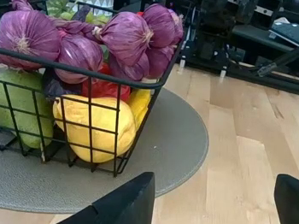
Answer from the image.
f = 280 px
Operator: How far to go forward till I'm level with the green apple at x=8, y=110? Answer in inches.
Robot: 7.2
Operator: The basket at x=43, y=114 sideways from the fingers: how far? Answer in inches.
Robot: left: 6.6
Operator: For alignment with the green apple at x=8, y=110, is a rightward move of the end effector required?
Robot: Nope.
